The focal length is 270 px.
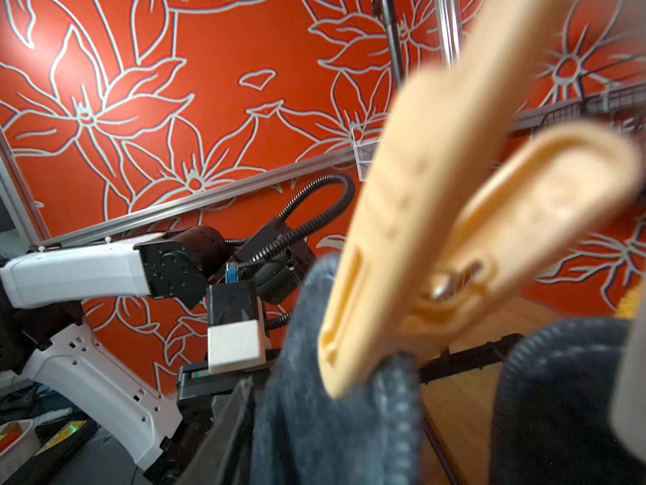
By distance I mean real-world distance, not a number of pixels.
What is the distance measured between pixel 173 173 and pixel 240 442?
0.622m

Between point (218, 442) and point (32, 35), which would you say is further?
point (32, 35)

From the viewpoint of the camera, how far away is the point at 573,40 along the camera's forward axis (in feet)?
1.620

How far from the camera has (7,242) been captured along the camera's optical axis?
23.28 inches

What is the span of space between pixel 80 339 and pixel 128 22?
565mm

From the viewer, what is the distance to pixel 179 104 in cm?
55.3

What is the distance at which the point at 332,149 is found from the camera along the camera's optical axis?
665 millimetres

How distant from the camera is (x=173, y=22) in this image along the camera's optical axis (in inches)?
20.53

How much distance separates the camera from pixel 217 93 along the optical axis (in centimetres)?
57.0

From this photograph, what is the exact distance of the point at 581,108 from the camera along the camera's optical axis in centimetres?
48.3

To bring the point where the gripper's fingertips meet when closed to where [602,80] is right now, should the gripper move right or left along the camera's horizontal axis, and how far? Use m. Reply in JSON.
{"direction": "right", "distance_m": 0.456}

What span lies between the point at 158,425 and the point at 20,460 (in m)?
0.514

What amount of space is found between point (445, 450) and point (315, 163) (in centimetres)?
54.5

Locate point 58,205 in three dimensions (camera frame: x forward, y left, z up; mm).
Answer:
(523, 567, 74)

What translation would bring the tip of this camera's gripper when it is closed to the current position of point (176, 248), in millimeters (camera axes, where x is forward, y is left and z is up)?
(180, 148, 43)

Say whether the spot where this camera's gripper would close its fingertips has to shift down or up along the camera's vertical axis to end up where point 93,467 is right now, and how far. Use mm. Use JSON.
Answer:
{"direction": "down", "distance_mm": 372}

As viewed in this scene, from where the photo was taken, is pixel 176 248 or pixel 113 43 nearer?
pixel 176 248

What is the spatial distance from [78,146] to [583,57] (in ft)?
3.110

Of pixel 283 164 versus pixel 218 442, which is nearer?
pixel 218 442

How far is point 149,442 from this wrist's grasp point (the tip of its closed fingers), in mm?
368

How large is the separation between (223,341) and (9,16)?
75.9cm

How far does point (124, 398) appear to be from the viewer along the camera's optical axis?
0.329 m

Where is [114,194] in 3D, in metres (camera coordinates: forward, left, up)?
(0.549, 0.459, 0.099)

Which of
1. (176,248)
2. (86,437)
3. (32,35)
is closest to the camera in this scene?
(176,248)

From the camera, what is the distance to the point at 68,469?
51.2 cm

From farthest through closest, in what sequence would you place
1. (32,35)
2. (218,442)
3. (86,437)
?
(86,437), (32,35), (218,442)

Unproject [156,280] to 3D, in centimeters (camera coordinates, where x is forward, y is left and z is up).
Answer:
(28.5, 18.5, -3.9)
